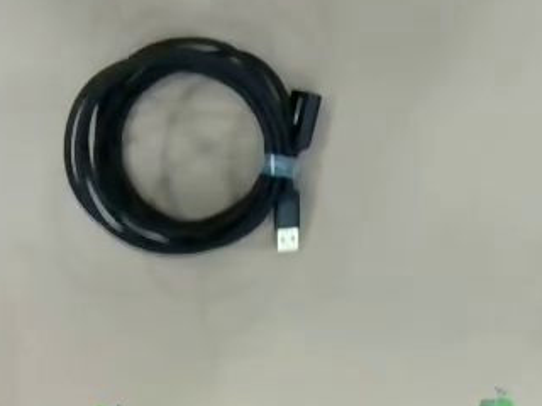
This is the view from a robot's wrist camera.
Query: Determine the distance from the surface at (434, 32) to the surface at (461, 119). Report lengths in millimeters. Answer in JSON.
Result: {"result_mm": 52}
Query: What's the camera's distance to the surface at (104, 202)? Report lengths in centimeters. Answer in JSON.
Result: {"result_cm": 34.0}
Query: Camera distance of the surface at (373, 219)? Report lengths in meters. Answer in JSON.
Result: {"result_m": 0.346}
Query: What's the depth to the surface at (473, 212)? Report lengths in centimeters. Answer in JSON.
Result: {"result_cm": 33.9}
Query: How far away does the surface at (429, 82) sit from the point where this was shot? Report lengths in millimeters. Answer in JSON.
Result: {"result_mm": 338}
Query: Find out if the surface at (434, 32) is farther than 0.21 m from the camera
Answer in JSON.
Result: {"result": true}
